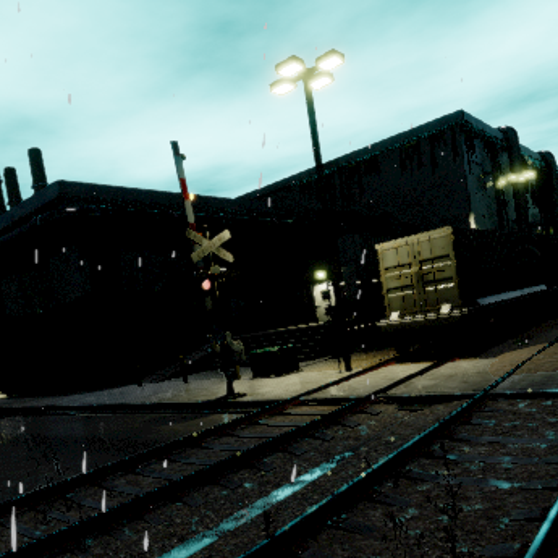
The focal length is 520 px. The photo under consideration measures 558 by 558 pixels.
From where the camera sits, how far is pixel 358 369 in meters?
17.9

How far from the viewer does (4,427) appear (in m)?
17.8

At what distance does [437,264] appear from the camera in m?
18.0

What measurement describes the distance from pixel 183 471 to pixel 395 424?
434cm

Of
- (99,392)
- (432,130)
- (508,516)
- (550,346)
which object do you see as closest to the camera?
(508,516)

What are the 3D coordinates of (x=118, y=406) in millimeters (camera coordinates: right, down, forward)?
(-5805, 4662, 17632)

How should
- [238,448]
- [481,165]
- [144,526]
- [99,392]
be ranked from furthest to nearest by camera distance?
[481,165] > [99,392] > [238,448] > [144,526]

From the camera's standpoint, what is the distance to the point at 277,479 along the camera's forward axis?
745 cm

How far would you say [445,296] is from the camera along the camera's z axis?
58.4 ft

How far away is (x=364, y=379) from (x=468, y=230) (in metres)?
6.98

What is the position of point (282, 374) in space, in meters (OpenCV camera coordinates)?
(0.06, 3.66, 19.10)

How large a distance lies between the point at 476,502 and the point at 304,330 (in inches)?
852

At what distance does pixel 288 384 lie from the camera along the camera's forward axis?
16.7 meters

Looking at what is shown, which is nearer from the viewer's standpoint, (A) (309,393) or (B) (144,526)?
(B) (144,526)

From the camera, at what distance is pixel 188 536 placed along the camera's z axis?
5.68 meters

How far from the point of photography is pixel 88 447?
11933mm

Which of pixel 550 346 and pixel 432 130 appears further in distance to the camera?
pixel 432 130

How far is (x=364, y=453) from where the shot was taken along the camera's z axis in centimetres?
828

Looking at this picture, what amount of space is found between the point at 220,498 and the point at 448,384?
24.5 ft

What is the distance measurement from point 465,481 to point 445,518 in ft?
3.82

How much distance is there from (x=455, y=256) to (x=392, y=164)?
108 feet

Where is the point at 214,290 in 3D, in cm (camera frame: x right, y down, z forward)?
(-198, 44, 1539)
